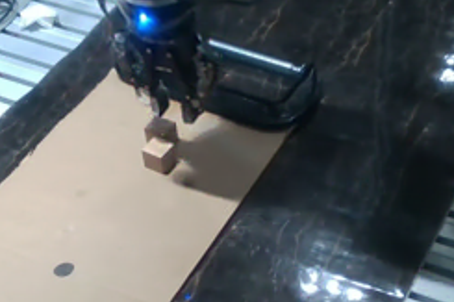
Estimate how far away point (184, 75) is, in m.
0.962
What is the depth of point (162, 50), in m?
0.953
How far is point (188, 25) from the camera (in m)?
0.915
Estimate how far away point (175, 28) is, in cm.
90.6
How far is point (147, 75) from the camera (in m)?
0.982
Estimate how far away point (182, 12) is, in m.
0.899
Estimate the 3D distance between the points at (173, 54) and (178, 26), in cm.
4.1
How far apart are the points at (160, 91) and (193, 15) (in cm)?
12.7
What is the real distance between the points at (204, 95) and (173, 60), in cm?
5.5
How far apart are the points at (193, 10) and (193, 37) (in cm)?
3.0
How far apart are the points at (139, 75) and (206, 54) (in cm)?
10.4
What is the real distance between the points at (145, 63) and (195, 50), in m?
0.069
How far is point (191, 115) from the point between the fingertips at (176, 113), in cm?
3.2
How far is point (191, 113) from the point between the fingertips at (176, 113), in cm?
3.3
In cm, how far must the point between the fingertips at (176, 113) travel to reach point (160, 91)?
3.3
